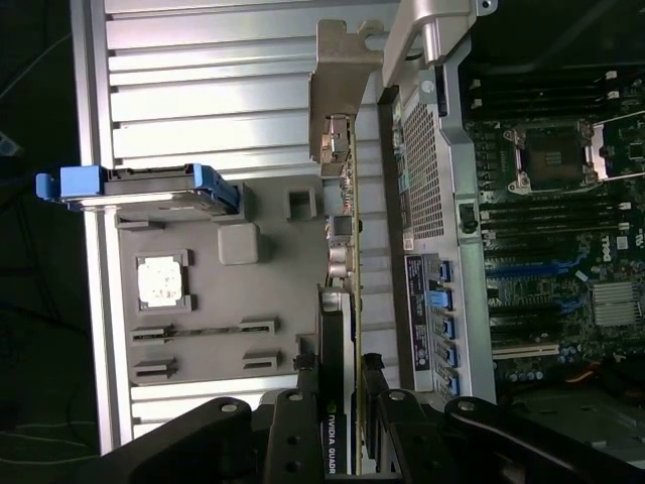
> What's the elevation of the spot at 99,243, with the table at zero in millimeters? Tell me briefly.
Relative to the table, the height of the spot at 99,243 is 0 mm.
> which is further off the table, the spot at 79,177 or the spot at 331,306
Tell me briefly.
Of the spot at 79,177 and the spot at 331,306, the spot at 331,306 is higher.
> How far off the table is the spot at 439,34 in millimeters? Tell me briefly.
The spot at 439,34 is 157 mm above the table.
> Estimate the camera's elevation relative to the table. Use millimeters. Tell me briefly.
The camera is 420 mm above the table.
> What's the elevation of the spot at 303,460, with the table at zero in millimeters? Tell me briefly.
The spot at 303,460 is 340 mm above the table.
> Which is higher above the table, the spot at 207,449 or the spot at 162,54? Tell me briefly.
Of the spot at 207,449 and the spot at 162,54, the spot at 207,449 is higher.
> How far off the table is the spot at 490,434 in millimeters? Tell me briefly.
Relative to the table, the height of the spot at 490,434 is 326 mm.
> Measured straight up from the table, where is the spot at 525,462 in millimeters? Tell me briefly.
The spot at 525,462 is 331 mm above the table.
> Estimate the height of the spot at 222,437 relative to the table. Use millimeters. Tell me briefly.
Relative to the table, the height of the spot at 222,437 is 325 mm.
